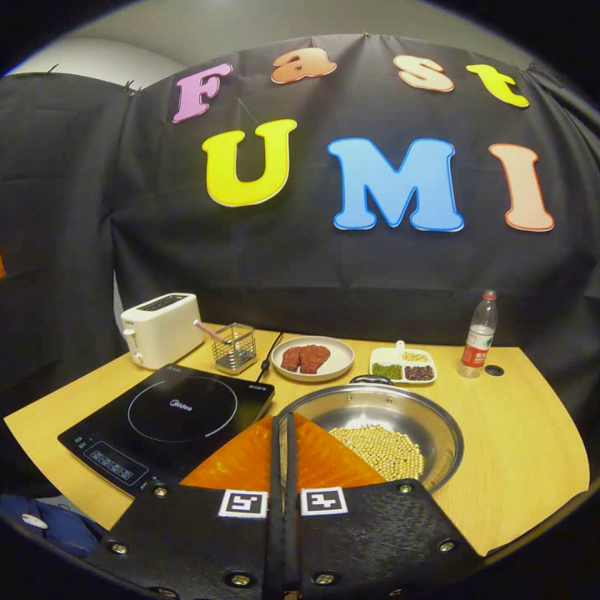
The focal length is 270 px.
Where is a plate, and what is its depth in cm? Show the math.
Position in the image: (337, 365)
Edge pixels: (270, 358), (353, 358)
Size in the image = 353 - 270 = 83 px
True size ≈ 21.0 cm
Distance = focal length · true size / size in the image = 270 · 21.0 / 83 = 68.3 cm
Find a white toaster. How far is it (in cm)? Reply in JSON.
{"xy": [162, 336], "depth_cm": 61.3}
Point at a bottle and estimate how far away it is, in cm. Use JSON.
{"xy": [485, 317], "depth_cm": 45.5}
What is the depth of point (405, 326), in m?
0.69
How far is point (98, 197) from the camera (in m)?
0.83
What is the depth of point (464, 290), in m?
0.60
